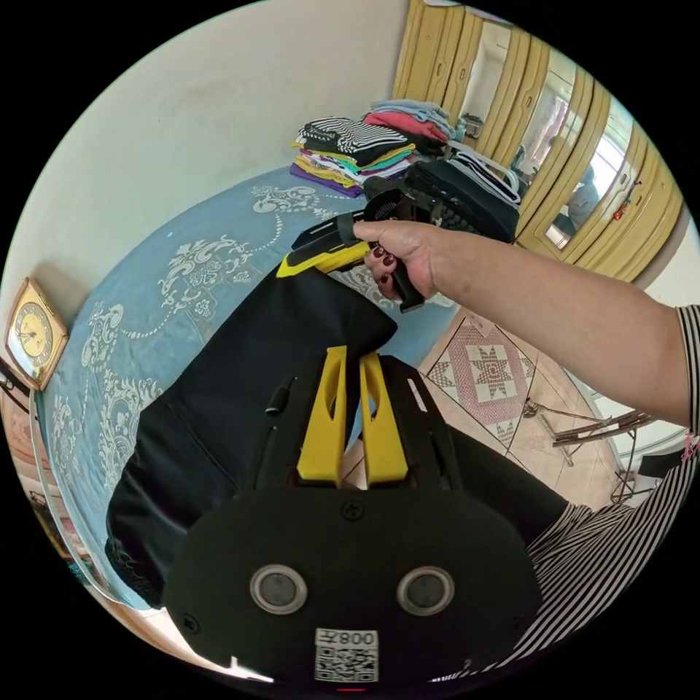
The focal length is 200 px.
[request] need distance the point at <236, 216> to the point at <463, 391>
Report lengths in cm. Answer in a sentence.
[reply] Taking depth into account, the point at <236, 216> and the point at <463, 391> are 126.2 cm apart.
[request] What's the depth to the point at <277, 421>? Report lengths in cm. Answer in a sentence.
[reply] From the lens, the point at <277, 421> is about 7.8 cm away.
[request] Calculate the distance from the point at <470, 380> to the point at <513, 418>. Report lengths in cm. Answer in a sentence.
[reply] The 3D distance between the point at <470, 380> and the point at <513, 418> comes to 37.4 cm.
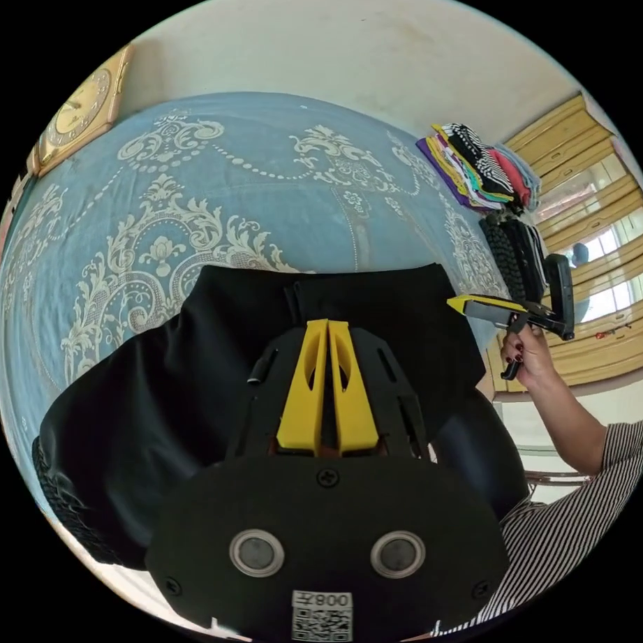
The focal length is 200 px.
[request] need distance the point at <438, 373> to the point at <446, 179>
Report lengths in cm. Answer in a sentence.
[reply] Taking depth into account, the point at <438, 373> and the point at <446, 179> are 85.5 cm apart.
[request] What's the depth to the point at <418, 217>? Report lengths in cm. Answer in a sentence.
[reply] From the lens, the point at <418, 217> is about 42.4 cm away.
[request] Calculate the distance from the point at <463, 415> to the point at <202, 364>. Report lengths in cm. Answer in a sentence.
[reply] The 3D distance between the point at <463, 415> and the point at <202, 364> comes to 44.7 cm.
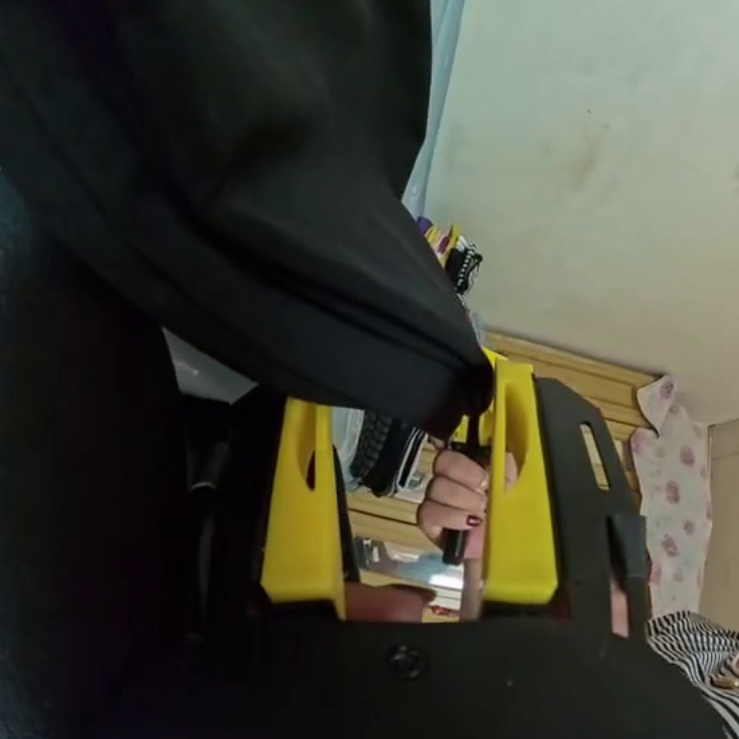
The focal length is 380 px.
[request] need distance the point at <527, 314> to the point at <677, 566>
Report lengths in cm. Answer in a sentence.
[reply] Taking depth into account, the point at <527, 314> and the point at <677, 566> are 171.1 cm apart.
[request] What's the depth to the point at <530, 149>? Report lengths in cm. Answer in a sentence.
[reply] From the lens, the point at <530, 149> is about 103.4 cm away.
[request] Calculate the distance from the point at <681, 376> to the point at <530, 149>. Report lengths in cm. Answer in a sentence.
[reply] The 3D distance between the point at <681, 376> and the point at <530, 149> comes to 177.5 cm.
